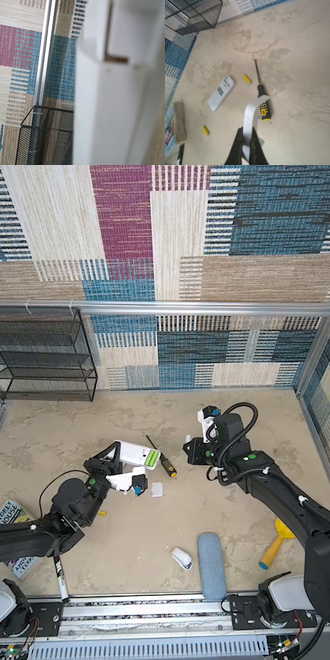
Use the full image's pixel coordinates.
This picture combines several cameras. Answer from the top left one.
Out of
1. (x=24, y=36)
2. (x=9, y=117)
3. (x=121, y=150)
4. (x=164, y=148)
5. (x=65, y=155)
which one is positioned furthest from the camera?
(x=9, y=117)

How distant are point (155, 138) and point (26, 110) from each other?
0.440 metres

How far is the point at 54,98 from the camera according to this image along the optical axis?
56.7 centimetres

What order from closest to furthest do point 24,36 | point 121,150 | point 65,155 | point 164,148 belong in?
point 121,150, point 65,155, point 164,148, point 24,36

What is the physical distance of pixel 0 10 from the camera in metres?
0.509

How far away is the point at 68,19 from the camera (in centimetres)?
51.5

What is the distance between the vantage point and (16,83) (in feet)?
1.815

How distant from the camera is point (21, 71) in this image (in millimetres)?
545

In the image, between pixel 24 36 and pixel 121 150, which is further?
pixel 24 36

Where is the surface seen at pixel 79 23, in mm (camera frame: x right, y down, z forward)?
(-9, -199, 516)

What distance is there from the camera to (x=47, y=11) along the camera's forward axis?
441 millimetres

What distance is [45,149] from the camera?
1.947 feet

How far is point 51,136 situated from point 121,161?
0.582 m

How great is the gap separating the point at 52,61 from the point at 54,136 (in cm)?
26.2

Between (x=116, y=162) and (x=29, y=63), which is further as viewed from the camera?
(x=29, y=63)

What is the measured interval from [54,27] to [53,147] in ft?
1.341

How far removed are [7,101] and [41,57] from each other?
0.216 metres

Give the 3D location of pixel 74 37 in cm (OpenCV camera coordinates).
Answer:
(-2.9, -15.2, 52.5)

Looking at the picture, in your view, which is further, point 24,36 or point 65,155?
point 24,36

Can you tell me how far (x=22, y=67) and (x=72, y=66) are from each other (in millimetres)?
175

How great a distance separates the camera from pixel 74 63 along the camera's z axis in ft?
1.776

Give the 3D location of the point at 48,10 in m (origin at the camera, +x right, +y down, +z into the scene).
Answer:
(-0.104, -0.206, 0.440)

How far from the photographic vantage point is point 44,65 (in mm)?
480
